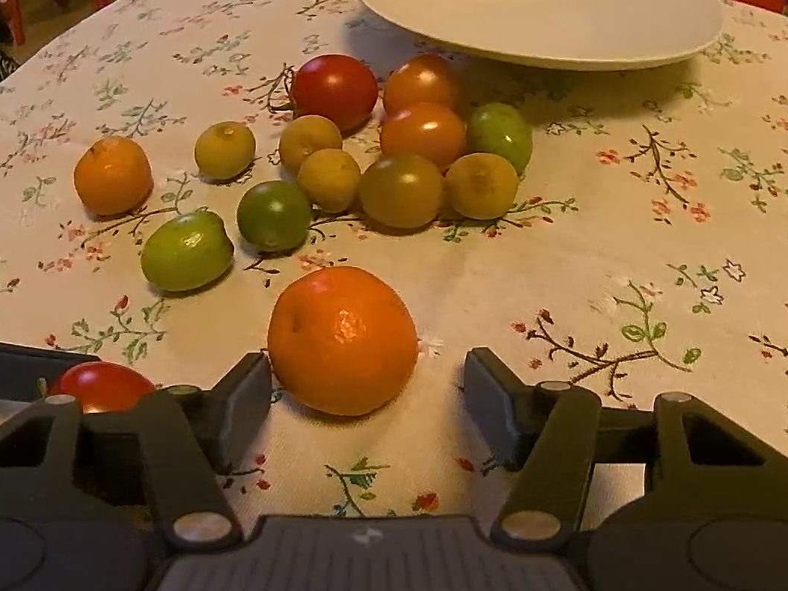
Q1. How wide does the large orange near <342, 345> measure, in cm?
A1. 4.1

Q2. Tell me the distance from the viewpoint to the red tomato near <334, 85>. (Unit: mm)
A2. 239

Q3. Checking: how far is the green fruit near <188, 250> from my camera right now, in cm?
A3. 19.0

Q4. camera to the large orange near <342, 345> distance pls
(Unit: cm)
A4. 14.0

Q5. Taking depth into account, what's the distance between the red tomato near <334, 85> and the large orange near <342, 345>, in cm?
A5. 13.7

